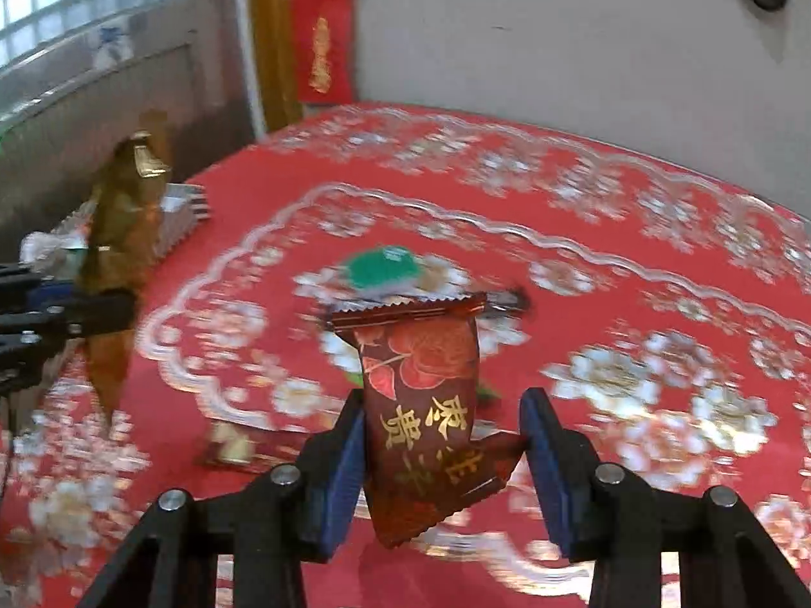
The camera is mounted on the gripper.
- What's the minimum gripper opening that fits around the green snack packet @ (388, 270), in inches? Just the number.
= 2.1
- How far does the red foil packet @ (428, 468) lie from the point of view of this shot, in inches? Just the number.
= 3.7
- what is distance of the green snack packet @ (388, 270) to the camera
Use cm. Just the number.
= 28.9
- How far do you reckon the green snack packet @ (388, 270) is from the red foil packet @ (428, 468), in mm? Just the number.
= 208
